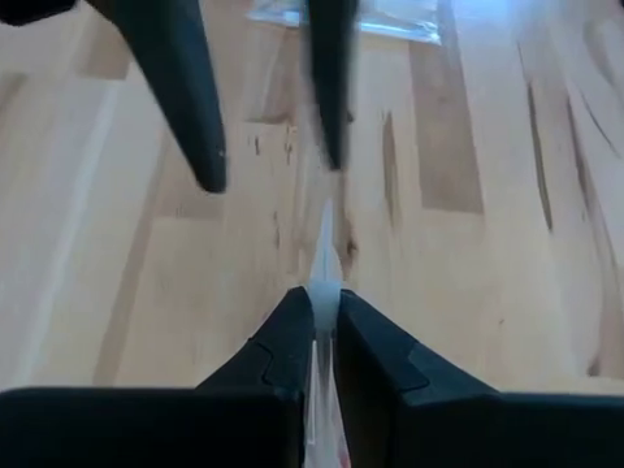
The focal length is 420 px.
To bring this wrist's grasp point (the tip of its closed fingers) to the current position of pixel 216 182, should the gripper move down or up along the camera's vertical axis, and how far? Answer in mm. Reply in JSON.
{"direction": "up", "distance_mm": 33}

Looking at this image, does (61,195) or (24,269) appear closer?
(24,269)

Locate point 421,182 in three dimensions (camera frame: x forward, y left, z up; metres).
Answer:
(0.301, -0.076, 0.036)

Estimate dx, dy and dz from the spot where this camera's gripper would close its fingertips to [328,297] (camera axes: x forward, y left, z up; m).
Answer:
(-0.010, -0.002, 0.005)

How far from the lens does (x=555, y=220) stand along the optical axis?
0.990 feet

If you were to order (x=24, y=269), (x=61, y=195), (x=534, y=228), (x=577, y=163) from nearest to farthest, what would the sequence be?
(x=24, y=269) < (x=61, y=195) < (x=534, y=228) < (x=577, y=163)

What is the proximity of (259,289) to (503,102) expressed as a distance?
249 mm

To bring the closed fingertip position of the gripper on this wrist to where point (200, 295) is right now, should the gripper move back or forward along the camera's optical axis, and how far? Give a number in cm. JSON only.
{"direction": "forward", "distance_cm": 13.3}

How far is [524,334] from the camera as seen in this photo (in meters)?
0.26

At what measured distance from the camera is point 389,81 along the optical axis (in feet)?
1.12

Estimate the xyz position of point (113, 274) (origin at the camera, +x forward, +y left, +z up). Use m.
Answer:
(0.240, 0.118, -0.024)

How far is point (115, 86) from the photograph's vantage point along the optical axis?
11.87 inches

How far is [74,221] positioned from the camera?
0.824ft

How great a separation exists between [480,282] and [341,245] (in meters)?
0.09

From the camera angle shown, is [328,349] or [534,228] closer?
[328,349]

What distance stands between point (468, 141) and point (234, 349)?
227mm

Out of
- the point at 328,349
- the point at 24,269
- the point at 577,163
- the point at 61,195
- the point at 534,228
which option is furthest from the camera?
the point at 577,163

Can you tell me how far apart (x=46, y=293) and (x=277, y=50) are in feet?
0.81

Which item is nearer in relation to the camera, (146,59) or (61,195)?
(146,59)

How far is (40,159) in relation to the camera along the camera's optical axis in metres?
0.27

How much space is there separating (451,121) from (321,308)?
276 mm

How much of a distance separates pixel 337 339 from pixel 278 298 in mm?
164

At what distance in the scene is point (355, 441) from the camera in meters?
0.08

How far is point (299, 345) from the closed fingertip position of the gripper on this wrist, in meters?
0.04

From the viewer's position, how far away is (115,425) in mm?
33

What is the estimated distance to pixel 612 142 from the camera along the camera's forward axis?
0.34 meters

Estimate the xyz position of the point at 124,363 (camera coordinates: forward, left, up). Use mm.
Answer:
(220, 102, -70)
